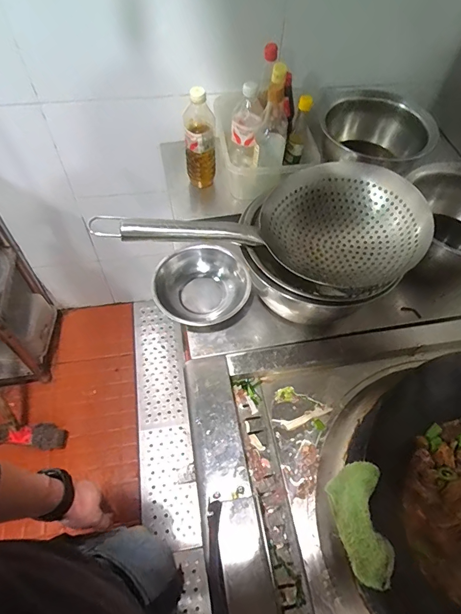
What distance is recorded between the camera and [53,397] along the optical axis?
58.83 inches

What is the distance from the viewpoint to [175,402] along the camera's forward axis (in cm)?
153.8

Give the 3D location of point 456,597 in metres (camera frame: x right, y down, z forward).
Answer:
(0.296, 0.380, 0.514)

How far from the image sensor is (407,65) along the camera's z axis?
1107 mm

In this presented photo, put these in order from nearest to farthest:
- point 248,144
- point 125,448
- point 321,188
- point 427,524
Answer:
point 427,524 < point 321,188 < point 248,144 < point 125,448

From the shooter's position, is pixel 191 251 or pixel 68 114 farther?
pixel 68 114

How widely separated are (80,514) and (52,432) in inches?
36.42

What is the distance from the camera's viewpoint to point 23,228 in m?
1.313

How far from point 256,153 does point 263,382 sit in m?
0.514

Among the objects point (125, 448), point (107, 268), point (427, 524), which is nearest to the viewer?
point (427, 524)

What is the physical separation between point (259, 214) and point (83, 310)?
1.233 metres

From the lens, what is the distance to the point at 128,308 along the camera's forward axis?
1741 mm

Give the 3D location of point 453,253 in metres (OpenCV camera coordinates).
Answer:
(0.453, -0.109, 0.799)

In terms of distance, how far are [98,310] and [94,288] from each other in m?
0.128

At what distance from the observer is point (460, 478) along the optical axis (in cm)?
58.7

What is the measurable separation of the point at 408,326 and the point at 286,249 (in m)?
0.295

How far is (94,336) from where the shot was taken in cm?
168.3

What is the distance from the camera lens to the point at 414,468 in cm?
59.1

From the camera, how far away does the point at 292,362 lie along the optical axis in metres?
0.799

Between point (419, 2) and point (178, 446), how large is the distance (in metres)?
1.511

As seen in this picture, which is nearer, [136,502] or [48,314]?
[136,502]

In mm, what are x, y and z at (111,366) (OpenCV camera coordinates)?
(-486, 240, 1601)
